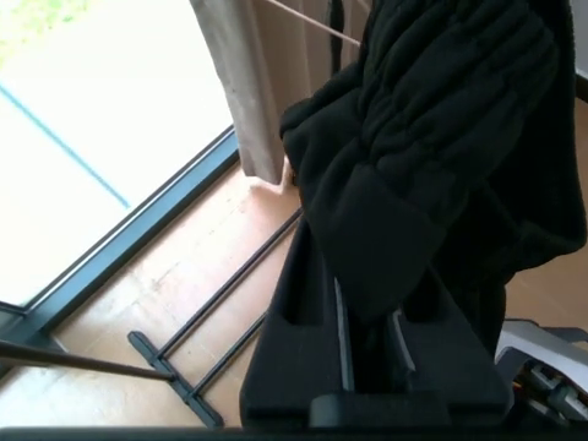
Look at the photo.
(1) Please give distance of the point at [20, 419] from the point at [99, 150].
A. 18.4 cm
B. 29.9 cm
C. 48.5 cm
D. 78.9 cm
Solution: D. 78.9 cm
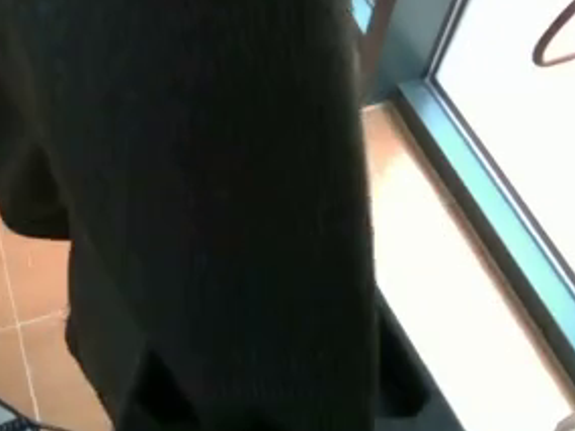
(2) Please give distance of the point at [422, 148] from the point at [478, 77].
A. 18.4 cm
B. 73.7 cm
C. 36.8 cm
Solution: A. 18.4 cm
